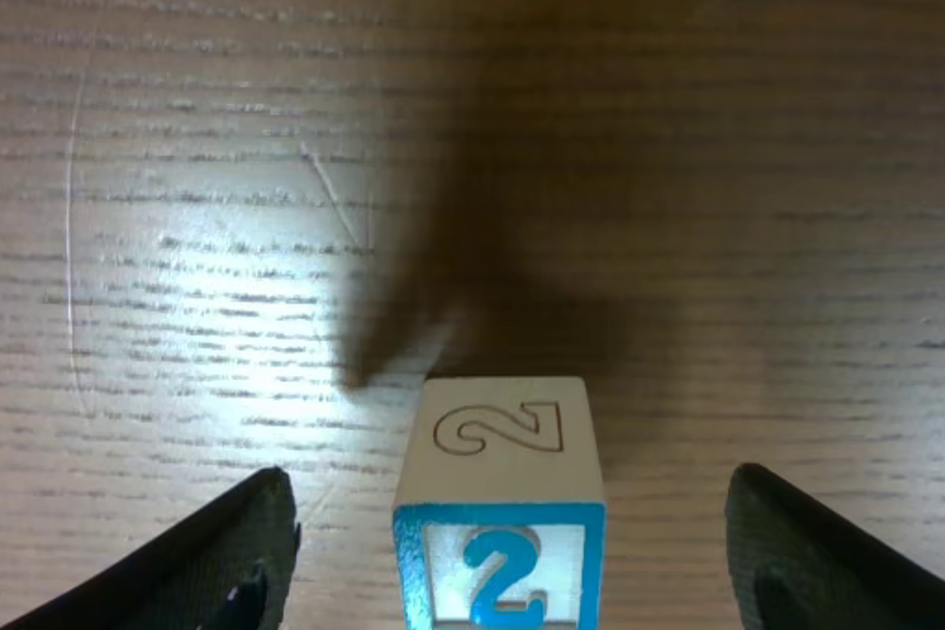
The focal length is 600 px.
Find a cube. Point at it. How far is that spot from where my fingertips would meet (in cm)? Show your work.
Where the fingertips would meet: at (500, 514), depth ≈ 9.5 cm
Cube: at (501, 503), depth ≈ 8.0 cm
Forward = object depth − fingertip depth = 8.0 − 9.5 = -1.5 cm
Right of the fingertips ≈ 0.0 cm
Down from the fingertips ≈ -0.7 cm
Distance = √(forward² + right² + down²) = √((-1.5)² + 0.0² + (-0.7)²) = 1.7 cm
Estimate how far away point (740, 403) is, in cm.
10.9
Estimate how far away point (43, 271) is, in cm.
10.0
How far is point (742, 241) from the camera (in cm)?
9.6
